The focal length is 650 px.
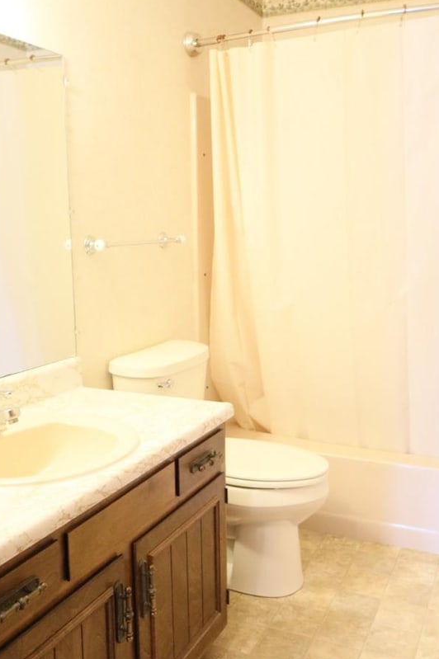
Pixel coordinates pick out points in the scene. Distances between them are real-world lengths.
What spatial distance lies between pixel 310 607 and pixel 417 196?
1.48 meters

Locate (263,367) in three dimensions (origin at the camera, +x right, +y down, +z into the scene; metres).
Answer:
(0.19, 0.16, 2.75)

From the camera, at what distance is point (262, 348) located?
273 cm

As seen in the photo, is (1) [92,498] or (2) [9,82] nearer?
(1) [92,498]

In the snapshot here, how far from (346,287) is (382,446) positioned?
0.66m

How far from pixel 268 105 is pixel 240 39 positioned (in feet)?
0.87

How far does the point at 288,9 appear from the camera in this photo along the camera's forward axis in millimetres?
3056

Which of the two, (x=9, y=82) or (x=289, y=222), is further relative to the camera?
(x=289, y=222)

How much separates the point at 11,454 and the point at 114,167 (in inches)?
40.5

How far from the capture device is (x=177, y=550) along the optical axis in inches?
61.3

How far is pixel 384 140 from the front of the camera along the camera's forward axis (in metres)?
2.40

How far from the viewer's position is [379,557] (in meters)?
2.44

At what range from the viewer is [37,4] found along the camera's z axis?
1.77m

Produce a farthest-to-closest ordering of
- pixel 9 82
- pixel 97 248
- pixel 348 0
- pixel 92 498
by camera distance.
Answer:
pixel 348 0 → pixel 97 248 → pixel 9 82 → pixel 92 498

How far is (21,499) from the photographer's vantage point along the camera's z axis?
115cm

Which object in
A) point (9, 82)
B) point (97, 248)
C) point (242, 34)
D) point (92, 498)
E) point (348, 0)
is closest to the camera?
point (92, 498)

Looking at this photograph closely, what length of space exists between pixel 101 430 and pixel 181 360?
66cm

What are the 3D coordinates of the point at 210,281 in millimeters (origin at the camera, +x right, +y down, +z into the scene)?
(-37, -206, 2827)

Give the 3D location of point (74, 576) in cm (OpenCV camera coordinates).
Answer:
(-27, 46, 120)

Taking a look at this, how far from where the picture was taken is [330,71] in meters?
2.45

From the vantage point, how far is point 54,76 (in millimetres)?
1848

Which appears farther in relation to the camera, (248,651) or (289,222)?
(289,222)

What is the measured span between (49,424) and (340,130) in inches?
61.8
